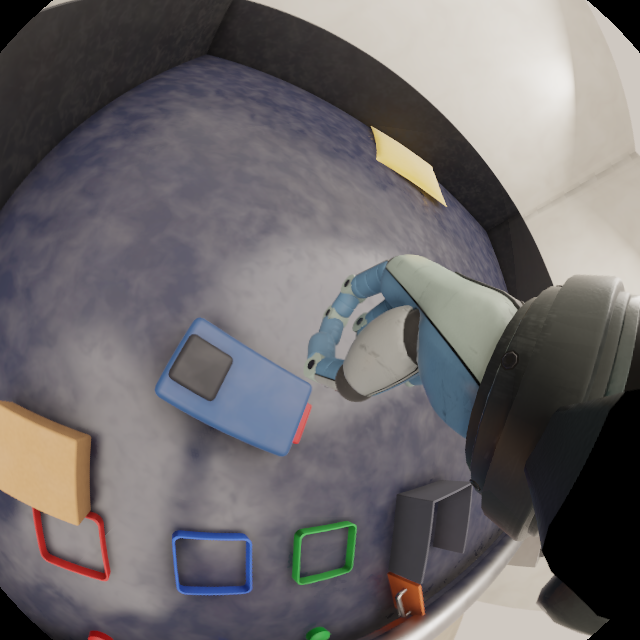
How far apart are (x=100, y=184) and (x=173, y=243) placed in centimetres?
17.6

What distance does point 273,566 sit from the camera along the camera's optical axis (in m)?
0.20

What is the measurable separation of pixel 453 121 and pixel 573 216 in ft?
5.24

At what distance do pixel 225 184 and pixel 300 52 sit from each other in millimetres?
764

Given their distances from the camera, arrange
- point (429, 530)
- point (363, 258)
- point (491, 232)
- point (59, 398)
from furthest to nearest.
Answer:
point (491, 232) → point (363, 258) → point (429, 530) → point (59, 398)

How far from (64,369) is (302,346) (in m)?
0.30

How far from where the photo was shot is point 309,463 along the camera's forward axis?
0.28m

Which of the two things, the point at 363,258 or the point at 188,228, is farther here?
the point at 363,258

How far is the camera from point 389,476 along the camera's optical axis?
338 mm

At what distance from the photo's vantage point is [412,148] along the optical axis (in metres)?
0.89

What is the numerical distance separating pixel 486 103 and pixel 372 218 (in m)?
1.85

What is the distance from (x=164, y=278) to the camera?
262 mm

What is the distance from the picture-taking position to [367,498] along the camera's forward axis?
30.5cm

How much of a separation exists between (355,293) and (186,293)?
0.22 metres

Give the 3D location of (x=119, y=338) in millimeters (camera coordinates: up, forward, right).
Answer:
(-20, 214, -219)

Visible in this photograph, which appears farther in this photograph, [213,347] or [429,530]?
[429,530]

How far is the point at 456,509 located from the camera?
1.098ft

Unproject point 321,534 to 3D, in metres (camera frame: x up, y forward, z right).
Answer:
(-0.288, 0.251, 0.002)

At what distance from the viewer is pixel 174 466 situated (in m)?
0.20

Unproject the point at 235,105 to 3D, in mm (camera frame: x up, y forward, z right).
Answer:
(539, 443, -212)

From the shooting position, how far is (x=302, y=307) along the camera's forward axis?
357 millimetres

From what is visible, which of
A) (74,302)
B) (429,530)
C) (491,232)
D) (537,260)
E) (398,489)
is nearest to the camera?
(74,302)

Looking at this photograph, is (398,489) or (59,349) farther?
(398,489)
